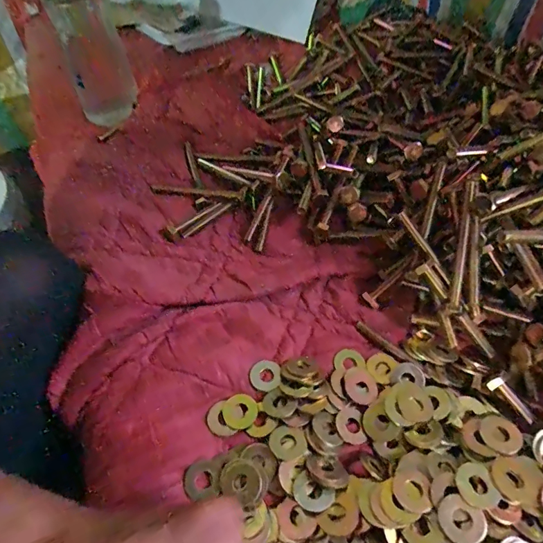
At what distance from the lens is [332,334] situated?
32.4 centimetres

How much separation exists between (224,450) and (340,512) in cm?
8.1

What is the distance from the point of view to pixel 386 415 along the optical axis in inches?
10.86

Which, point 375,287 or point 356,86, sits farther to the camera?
point 356,86

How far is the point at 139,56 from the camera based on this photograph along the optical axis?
2.001ft

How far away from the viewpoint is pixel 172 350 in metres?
0.307

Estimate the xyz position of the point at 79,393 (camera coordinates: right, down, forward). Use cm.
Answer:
(-14.2, 9.1, 30.0)

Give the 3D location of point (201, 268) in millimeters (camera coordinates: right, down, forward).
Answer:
(-63, -3, 368)

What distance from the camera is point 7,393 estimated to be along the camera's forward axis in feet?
1.061

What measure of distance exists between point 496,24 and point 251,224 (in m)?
0.485

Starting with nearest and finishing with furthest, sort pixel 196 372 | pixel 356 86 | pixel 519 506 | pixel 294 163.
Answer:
pixel 519 506, pixel 196 372, pixel 294 163, pixel 356 86

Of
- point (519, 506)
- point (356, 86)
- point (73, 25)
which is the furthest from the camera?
point (356, 86)

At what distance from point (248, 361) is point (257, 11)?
904mm

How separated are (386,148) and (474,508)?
1.202ft

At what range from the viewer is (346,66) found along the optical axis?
0.578 meters

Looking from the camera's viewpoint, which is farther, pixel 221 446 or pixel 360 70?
pixel 360 70

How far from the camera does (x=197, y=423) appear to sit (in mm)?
280

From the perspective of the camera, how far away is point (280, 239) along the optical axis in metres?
0.388

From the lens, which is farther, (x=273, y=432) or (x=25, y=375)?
(x=25, y=375)

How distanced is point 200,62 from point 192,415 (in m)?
0.532

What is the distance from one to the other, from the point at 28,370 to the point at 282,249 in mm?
236

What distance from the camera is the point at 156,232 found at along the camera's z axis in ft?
1.287

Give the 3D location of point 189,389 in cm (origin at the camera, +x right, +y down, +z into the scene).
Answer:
(-6.0, 8.6, 29.5)
